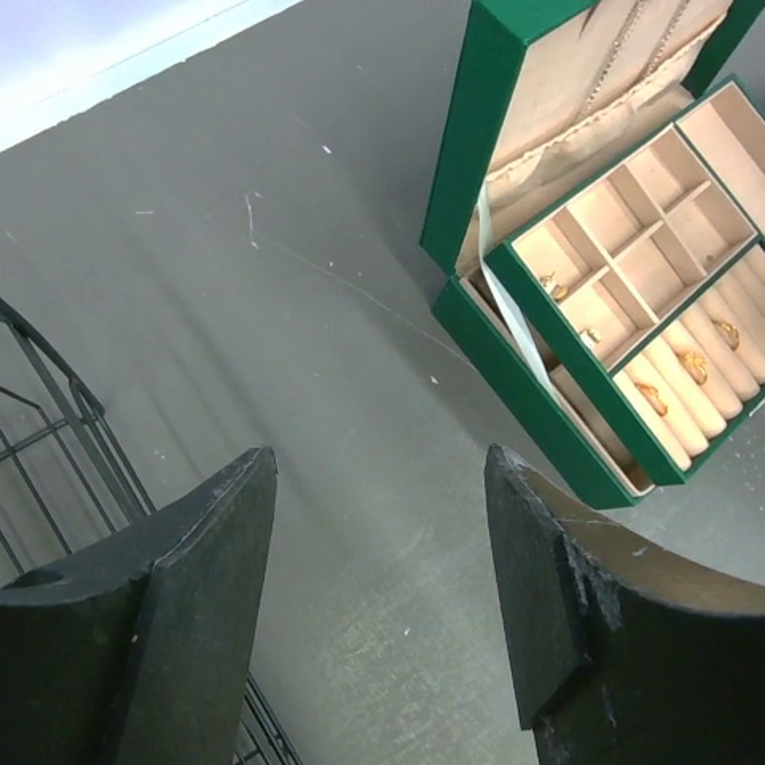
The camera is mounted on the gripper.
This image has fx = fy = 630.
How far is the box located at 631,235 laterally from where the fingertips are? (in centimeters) 14.8 cm to the right.
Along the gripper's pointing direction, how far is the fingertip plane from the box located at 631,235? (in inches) 8.6 in.
